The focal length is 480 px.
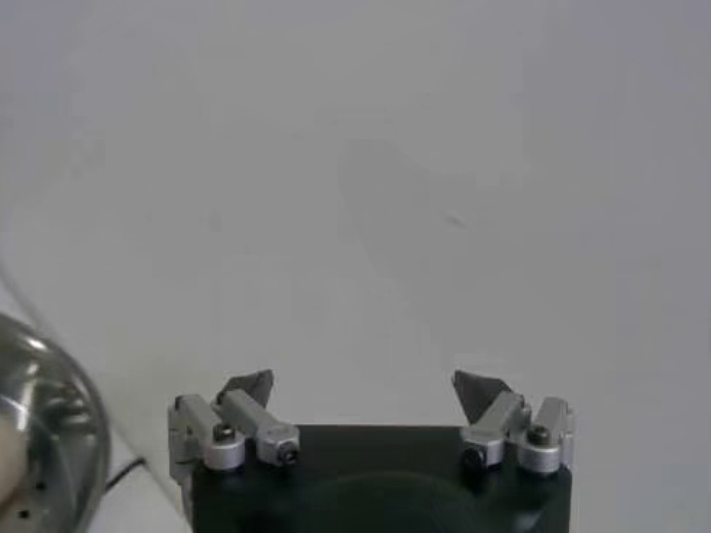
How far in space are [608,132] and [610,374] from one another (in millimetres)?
163

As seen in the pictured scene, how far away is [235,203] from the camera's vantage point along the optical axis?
0.495 meters

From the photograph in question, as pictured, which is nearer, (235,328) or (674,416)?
(674,416)

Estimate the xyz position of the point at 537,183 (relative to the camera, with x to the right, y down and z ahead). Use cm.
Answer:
(13.1, -6.0, 34.4)

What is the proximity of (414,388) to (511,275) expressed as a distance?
0.411 ft

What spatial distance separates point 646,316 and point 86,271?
0.655 meters

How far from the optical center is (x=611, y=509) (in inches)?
12.98

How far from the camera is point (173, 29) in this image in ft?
1.735

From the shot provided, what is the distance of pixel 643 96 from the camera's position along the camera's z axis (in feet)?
1.014

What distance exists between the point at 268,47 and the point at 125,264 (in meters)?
0.328

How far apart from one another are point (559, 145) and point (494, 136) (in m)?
0.047

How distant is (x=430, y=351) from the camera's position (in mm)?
392

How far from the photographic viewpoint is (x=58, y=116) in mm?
669

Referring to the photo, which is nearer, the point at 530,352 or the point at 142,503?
the point at 530,352

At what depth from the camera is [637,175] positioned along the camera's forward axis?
31.3 cm

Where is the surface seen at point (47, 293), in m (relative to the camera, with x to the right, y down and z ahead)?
(-0.466, 0.040, 0.698)

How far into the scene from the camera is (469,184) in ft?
1.208

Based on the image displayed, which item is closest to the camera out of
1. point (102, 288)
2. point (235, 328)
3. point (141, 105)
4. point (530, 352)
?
point (530, 352)

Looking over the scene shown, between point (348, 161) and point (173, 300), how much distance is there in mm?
282

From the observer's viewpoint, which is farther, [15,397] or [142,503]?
[142,503]

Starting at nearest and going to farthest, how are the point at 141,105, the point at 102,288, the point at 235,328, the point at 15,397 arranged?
the point at 15,397 → the point at 235,328 → the point at 141,105 → the point at 102,288

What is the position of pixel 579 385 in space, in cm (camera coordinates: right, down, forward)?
(15.8, 8.4, 33.6)

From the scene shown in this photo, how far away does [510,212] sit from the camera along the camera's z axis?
1.162 feet
